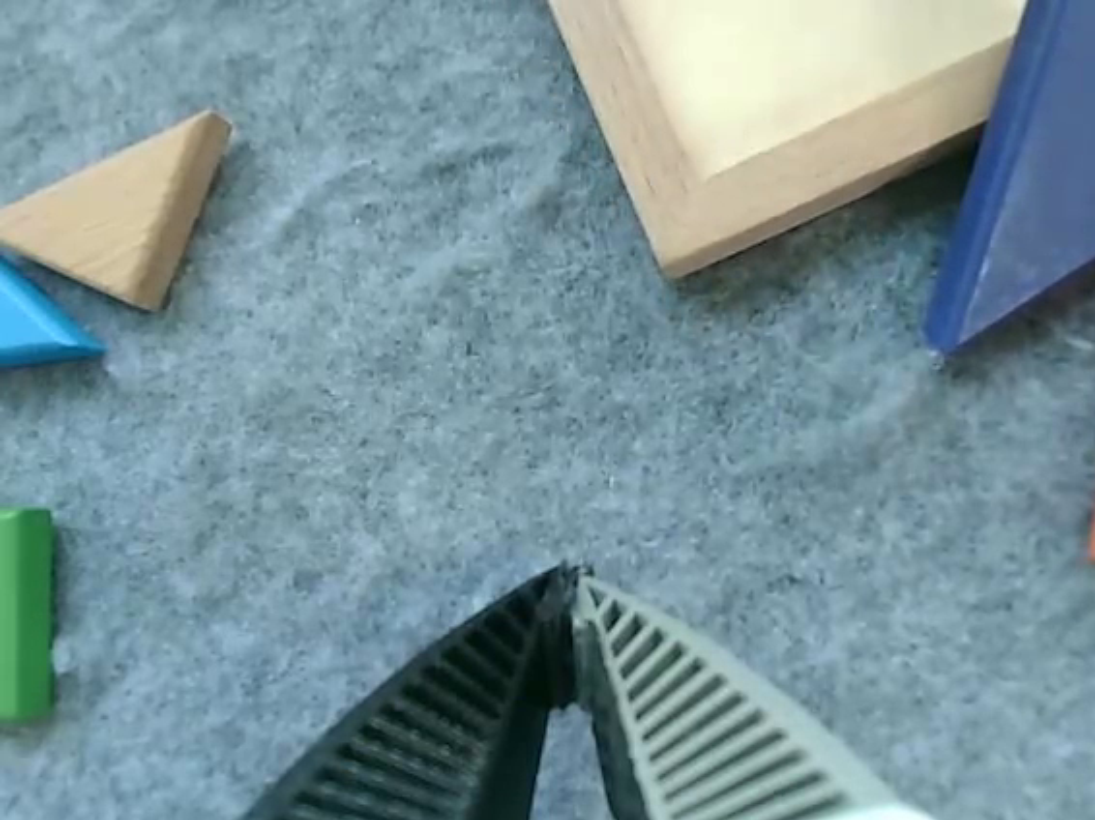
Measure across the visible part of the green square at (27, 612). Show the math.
Real size ≈ 3.4 cm
Edges: (27, 511), (27, 720)
Apparent size = 720 - 511 = 209 px
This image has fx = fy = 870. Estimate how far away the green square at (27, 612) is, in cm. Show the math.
Depth = focal length · real size / apparent size = 870 · 3.4 / 209 = 14.2 cm
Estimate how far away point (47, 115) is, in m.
0.16
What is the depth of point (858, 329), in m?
0.13
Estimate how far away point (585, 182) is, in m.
0.14
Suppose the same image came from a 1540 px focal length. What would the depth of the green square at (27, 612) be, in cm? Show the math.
Depth = focal length · real size / apparent size = 1540 · 3.4 / 209 = 25.1 cm
